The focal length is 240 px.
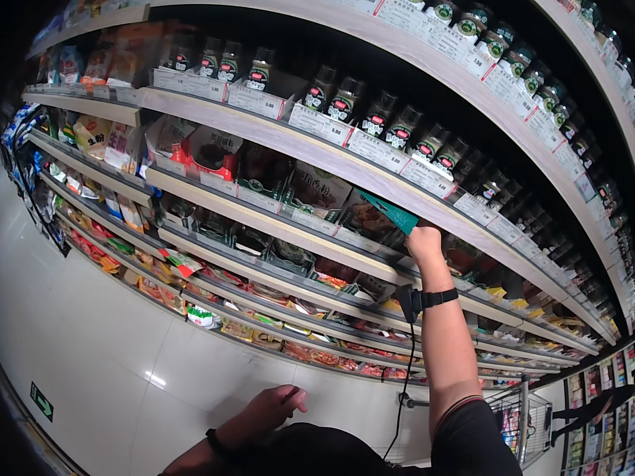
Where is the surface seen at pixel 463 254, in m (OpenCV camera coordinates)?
(0.357, 0.038, 0.520)

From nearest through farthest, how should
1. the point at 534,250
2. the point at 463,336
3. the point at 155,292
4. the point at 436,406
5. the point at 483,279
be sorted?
the point at 436,406 → the point at 463,336 → the point at 534,250 → the point at 483,279 → the point at 155,292

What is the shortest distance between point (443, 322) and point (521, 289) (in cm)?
51.4

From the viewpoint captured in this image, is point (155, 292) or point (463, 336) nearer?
point (463, 336)

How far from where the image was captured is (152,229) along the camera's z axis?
2.465ft

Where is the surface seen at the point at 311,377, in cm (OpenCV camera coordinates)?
(-5.5, 83.6, 128.9)

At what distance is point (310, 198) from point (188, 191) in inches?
10.75

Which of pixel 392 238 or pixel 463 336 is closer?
pixel 463 336

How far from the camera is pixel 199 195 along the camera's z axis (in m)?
0.482

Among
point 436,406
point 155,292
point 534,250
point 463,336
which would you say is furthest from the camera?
point 155,292

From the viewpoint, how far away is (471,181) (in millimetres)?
397

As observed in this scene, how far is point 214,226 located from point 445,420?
0.692 meters

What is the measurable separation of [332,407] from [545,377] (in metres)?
2.470

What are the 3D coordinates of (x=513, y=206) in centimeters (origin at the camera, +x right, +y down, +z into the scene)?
(44.3, -7.7, 42.1)

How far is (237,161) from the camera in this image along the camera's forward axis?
0.459 m

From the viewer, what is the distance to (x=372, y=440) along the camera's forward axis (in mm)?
1182

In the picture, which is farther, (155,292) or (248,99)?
(155,292)

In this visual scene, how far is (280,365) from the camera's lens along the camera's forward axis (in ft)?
4.279

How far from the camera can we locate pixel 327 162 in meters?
0.348

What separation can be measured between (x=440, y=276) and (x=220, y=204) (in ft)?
1.483

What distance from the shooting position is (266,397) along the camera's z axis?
34.3 centimetres

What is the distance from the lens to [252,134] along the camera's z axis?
33.9cm

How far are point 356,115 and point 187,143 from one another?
35.6cm
